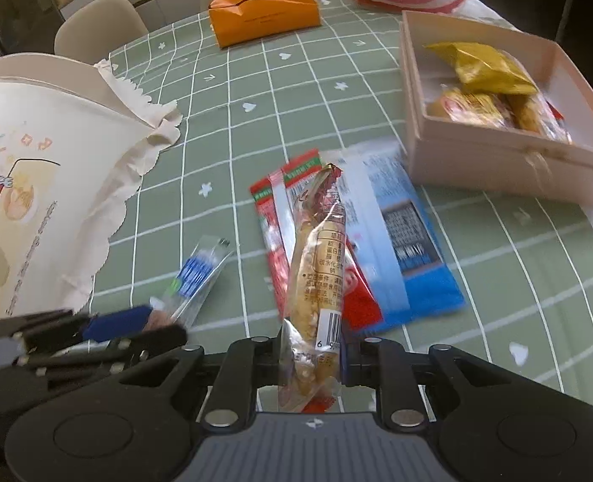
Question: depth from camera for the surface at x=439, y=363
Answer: Roughly 7 cm

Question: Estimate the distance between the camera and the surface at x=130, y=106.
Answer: Roughly 36 cm

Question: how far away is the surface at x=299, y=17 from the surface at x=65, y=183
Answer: Roughly 37 cm

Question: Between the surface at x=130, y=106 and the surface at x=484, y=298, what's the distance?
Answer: Roughly 46 cm

